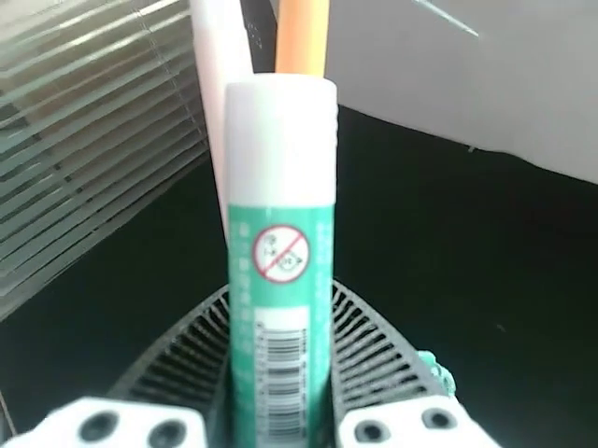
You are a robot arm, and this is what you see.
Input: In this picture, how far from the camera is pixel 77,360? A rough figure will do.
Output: 0.51 m
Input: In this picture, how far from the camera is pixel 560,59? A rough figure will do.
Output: 0.38 m
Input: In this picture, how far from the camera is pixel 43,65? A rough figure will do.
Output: 0.51 m
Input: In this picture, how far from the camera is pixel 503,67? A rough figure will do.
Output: 0.43 m
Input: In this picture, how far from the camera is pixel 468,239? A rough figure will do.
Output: 0.49 m
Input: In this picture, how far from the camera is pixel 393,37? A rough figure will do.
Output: 0.51 m
